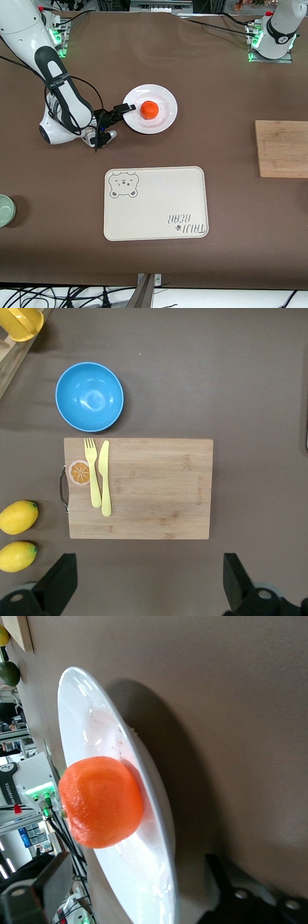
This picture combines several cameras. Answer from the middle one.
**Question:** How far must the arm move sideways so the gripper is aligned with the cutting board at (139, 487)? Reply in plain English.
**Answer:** Around 51 mm to the left.

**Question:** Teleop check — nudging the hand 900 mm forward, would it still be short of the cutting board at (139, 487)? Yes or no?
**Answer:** No

